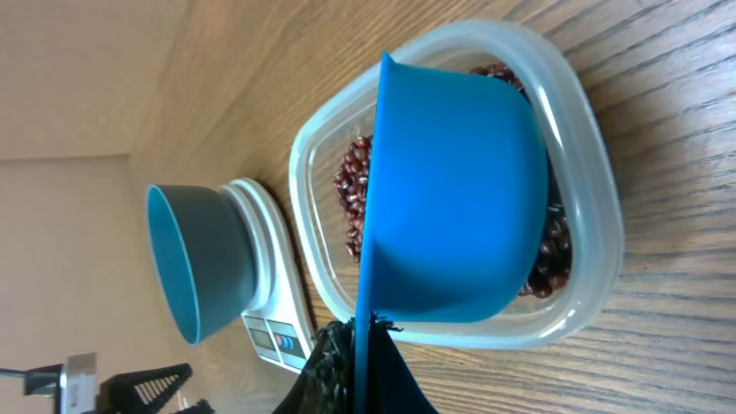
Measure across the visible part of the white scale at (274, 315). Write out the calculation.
Physical size: about 21.6 cm
Edges: (240, 179), (289, 369)
Size in pixels = sqrt((289 - 240)^2 + (369 - 179)^2) = 196 px
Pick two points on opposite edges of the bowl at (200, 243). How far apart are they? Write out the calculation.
Physical size: about 13.9 cm
Edges: (183, 186), (222, 327)
Size in pixels = sqrt((222 - 183)^2 + (327 - 186)^2) = 146 px
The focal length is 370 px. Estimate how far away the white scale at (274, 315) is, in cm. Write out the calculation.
Distance from the camera = focal length * physical size / size in pixels = 370 * 21.6 / 196 = 40.8 cm
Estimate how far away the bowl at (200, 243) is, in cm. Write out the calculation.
Distance from the camera = focal length * physical size / size in pixels = 370 * 13.9 / 146 = 35.2 cm
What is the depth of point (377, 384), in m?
0.06
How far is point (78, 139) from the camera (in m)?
0.86
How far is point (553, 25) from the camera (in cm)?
16.6
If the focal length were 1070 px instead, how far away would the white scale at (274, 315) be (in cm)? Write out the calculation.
Distance from the camera = focal length * physical size / size in pixels = 1070 * 21.6 / 196 = 117.9 cm
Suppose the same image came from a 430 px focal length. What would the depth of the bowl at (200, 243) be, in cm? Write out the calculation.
Distance from the camera = focal length * physical size / size in pixels = 430 * 13.9 / 146 = 40.9 cm
